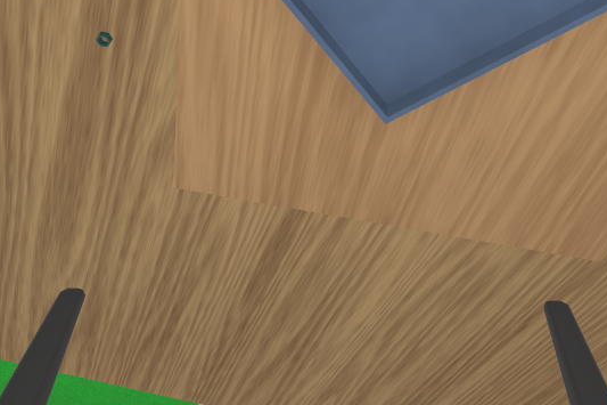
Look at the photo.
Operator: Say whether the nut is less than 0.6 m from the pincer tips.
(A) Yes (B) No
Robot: (A)
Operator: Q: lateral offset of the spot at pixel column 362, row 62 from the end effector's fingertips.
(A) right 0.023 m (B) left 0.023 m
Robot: (A)
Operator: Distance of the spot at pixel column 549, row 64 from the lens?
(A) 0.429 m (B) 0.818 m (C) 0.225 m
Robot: (A)
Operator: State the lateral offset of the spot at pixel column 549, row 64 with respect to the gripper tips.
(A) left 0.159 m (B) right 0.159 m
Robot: (B)
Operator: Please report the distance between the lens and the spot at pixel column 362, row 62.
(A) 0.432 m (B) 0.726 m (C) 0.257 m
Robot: (A)
